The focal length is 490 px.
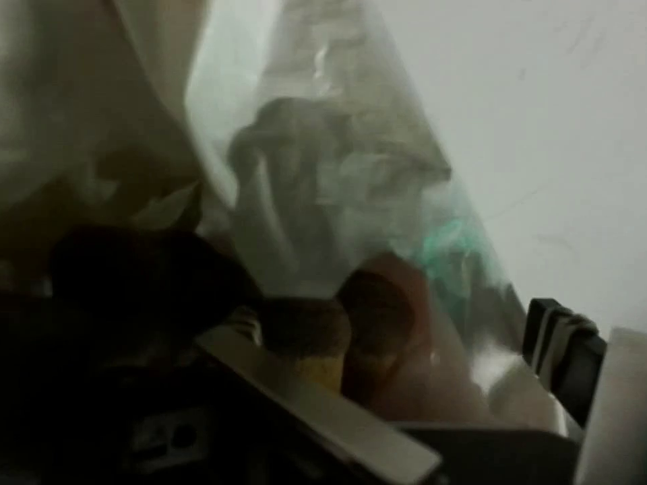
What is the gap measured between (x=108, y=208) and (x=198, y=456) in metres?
0.090

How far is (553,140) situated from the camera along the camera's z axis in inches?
6.44

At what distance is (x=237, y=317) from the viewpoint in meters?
0.140

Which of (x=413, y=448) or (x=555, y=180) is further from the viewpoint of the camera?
(x=555, y=180)

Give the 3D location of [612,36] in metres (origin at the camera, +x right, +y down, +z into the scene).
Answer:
(0.089, -0.064, 0.158)

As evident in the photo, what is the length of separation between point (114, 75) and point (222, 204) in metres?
0.054

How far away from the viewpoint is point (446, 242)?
16.8cm

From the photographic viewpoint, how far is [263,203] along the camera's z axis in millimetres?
159

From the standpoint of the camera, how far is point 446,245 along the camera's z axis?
0.168 meters

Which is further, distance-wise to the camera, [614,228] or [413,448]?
[614,228]

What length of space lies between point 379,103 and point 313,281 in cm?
6.2

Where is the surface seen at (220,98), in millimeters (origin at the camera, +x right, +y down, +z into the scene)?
(-33, -46, 157)

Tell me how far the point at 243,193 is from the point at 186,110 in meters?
0.032

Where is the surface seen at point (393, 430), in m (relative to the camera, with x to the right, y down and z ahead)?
(0.012, 0.031, 0.082)

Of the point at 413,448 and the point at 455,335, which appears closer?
the point at 413,448

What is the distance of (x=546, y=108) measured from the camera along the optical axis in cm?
16.2

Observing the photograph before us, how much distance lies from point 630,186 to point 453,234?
59 mm

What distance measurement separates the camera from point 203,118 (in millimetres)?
157

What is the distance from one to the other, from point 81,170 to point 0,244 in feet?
0.118

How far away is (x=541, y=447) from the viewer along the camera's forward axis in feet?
0.298

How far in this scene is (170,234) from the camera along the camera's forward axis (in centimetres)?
15.8
